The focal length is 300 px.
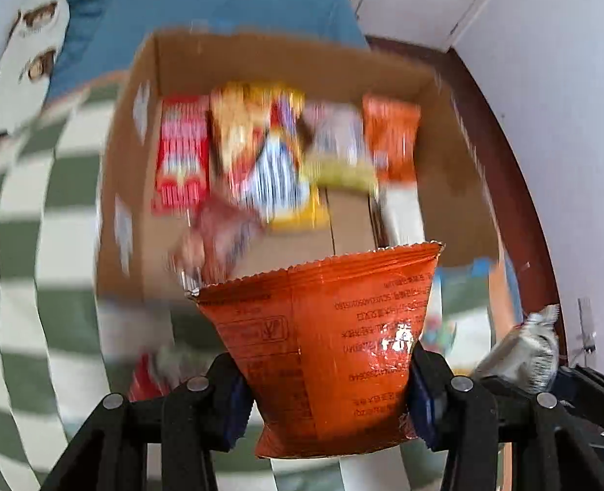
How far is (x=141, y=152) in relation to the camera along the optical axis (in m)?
0.27

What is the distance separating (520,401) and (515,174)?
1.89m

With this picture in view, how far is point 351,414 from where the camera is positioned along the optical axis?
0.08 metres

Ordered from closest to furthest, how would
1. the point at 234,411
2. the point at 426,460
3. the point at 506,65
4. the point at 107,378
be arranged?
the point at 234,411
the point at 107,378
the point at 426,460
the point at 506,65

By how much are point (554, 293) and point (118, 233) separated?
2.04 meters

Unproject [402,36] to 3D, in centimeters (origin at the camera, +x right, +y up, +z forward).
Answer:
(65.6, 144.3, 161.0)

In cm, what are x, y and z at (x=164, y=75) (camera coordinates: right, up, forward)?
(-16.0, 19.1, 27.7)

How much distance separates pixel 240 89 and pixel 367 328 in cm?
31.7

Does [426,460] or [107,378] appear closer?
[107,378]

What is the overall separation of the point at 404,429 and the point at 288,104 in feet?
1.09

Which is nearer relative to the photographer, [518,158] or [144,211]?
[144,211]

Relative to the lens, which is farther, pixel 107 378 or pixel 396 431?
pixel 107 378

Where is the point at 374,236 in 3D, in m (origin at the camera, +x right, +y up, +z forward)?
(0.081, 0.010, 0.331)

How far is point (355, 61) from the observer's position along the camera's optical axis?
0.30 m

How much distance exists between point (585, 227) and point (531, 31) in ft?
3.76

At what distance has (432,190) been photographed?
31.2 cm

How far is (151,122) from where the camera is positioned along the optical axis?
287 millimetres

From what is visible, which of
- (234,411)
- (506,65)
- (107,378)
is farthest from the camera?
(506,65)

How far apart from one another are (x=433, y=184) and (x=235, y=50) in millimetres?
266

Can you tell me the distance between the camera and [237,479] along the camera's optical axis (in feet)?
0.83

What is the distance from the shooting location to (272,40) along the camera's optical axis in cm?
26.2

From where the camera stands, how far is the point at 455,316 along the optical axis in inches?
14.20

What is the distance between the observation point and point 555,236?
1.24 m
